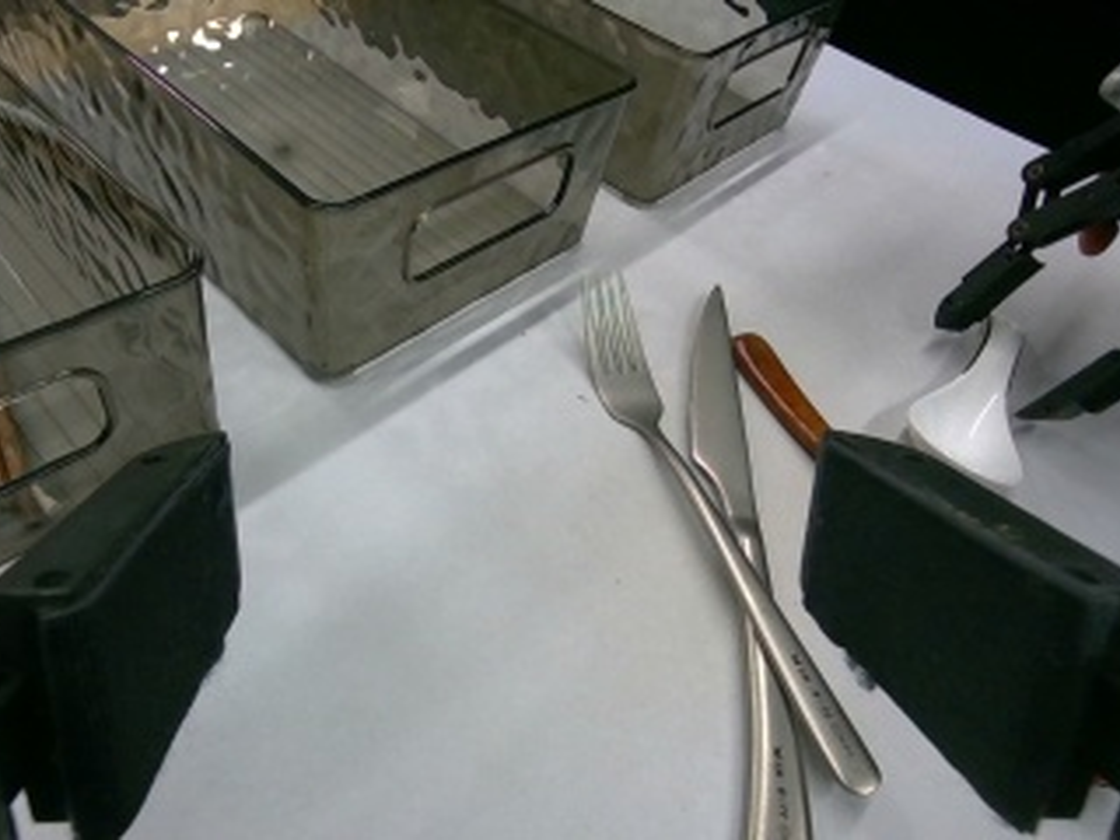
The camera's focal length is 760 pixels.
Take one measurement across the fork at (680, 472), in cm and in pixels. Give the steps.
Physical size ≈ 20.0 cm
Edges: (584, 288), (844, 785)
Apparent size = sqrt((844 - 584)^2 + (785 - 288)^2) = 561 px
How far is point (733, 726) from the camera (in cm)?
21.5
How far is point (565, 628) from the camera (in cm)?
22.8
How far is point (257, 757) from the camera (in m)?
0.193
